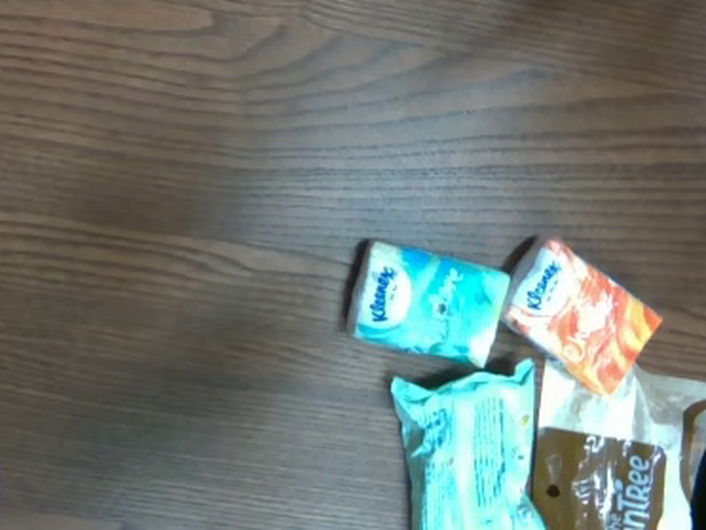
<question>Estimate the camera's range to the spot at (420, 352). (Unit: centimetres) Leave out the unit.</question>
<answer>33.0</answer>
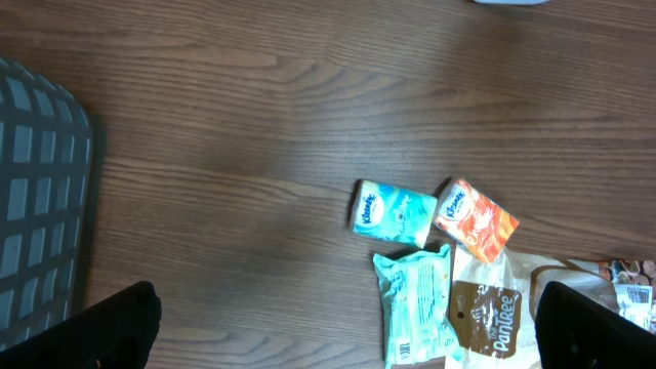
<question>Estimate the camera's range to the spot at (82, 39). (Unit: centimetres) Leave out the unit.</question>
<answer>31.9</answer>
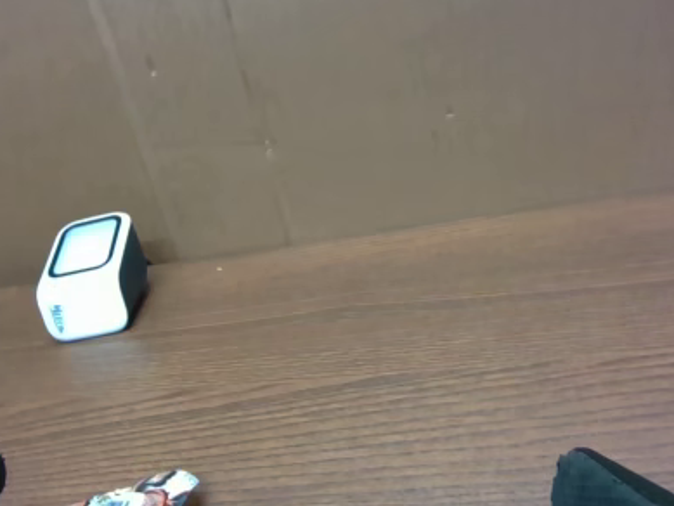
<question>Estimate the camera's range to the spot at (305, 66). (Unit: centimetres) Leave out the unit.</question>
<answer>56.9</answer>
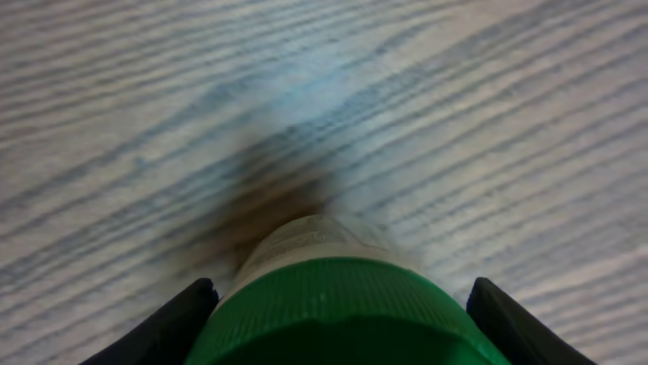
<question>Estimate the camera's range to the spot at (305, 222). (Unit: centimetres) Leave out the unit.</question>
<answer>11.9</answer>
